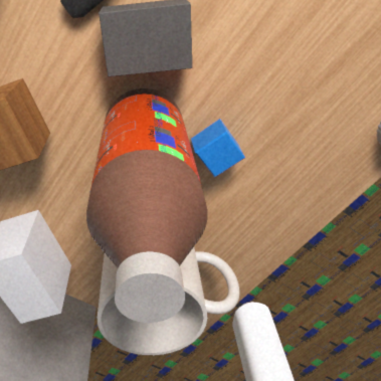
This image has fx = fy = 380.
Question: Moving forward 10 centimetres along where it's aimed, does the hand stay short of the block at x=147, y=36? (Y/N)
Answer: Y.

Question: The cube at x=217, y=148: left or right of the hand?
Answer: I'd say right.

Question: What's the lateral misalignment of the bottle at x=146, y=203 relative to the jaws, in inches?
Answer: My estimate is 0.5 inches to the right.

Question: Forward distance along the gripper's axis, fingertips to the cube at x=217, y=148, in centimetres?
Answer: It's 20.1 centimetres.

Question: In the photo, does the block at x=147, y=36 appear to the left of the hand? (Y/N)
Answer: N.

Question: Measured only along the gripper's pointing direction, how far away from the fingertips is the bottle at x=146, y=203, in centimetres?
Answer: About 8.1 centimetres, forward only.

